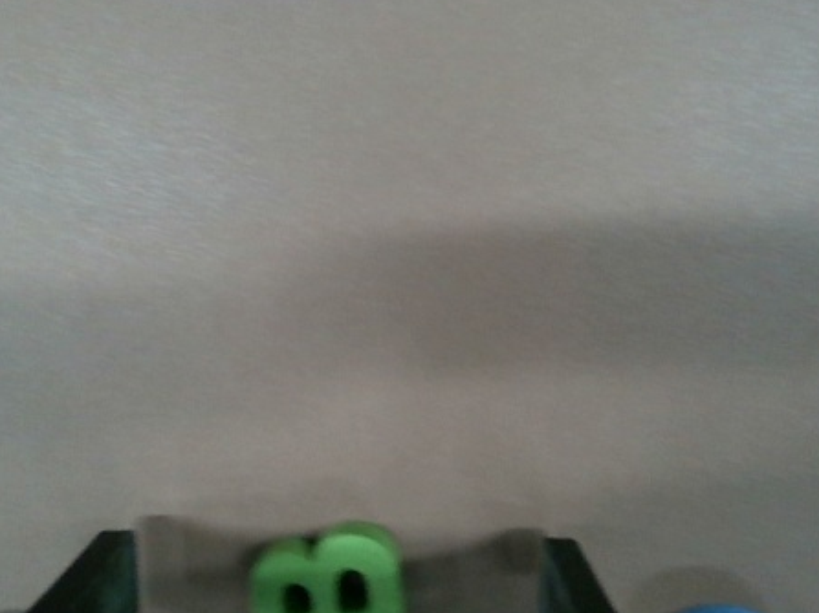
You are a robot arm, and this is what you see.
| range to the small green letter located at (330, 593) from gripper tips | 1.5 centimeters. |
